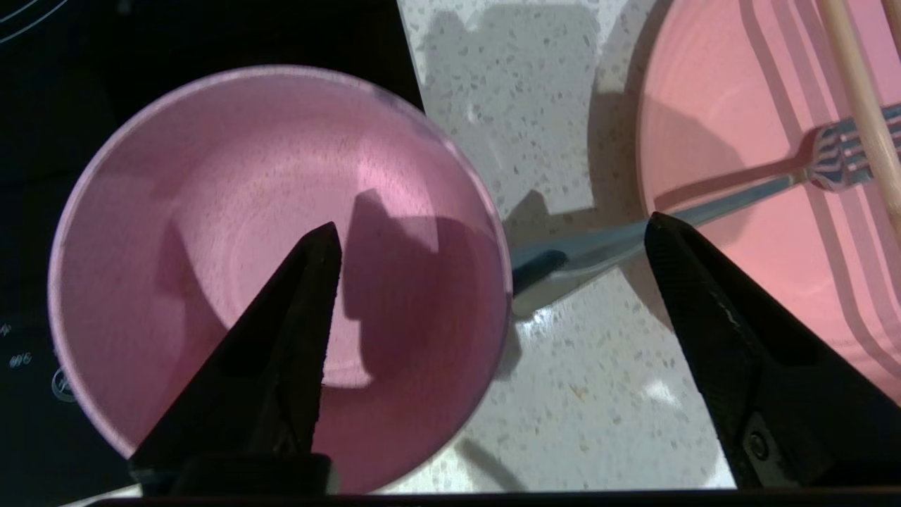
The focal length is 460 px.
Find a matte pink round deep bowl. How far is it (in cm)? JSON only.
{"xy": [231, 232], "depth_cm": 16.7}
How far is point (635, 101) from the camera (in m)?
0.192
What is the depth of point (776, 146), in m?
0.193
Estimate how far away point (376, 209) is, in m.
0.171
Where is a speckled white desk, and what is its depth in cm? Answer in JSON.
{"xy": [585, 394], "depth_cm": 19.7}
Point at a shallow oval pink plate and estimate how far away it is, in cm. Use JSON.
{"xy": [739, 127], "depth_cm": 19.0}
